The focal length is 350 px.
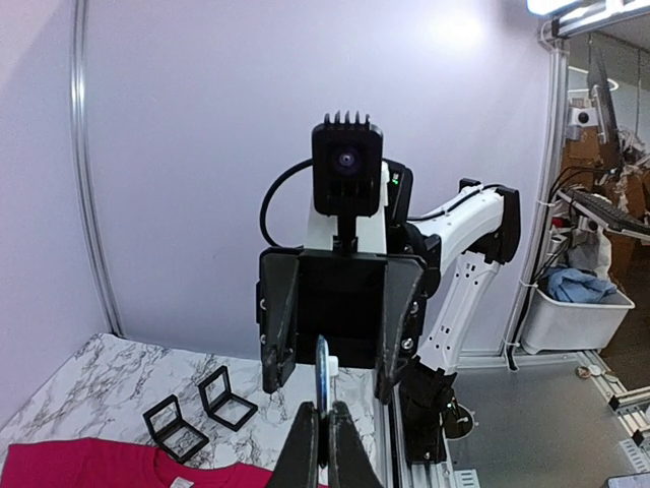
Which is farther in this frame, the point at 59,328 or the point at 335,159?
the point at 59,328

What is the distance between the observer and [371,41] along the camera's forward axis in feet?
1.861

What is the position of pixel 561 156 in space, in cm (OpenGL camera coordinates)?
(48.0, 16.6, -56.9)

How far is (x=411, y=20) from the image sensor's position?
545 millimetres

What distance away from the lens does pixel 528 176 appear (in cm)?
61.4

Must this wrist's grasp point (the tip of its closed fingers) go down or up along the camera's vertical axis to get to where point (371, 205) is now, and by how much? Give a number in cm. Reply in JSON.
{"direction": "up", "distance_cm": 7.0}

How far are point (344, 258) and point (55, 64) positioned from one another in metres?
0.801

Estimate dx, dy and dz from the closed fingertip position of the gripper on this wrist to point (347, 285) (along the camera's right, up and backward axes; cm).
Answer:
(1.4, 2.7, -9.9)

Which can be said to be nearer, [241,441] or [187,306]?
[241,441]

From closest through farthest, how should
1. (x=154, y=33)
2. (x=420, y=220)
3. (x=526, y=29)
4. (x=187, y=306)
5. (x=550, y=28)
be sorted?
1. (x=420, y=220)
2. (x=550, y=28)
3. (x=526, y=29)
4. (x=154, y=33)
5. (x=187, y=306)

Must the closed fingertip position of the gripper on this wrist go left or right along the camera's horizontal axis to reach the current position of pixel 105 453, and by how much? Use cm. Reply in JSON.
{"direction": "left", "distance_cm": 36.6}

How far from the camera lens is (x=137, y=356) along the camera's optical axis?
2.269ft

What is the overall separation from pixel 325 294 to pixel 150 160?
2.112 ft

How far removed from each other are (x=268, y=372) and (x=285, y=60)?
2.003 feet

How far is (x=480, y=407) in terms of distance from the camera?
587mm

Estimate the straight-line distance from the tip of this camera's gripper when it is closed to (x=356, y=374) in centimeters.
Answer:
64.0

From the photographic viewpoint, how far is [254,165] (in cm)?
66.4

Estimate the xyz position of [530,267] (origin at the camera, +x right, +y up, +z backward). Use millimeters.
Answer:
(451, -63, -655)

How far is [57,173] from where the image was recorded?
60.9cm

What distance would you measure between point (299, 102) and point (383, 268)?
51.8 cm

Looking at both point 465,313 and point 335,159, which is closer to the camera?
point 335,159

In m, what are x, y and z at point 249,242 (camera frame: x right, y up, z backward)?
(-0.153, -0.008, -0.717)

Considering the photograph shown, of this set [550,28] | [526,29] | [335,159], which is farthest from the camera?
[526,29]

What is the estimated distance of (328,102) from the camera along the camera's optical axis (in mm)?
612

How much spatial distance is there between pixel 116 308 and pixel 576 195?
1222 millimetres

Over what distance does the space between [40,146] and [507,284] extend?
3.471 ft

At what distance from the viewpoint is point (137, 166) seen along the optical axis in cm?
68.6
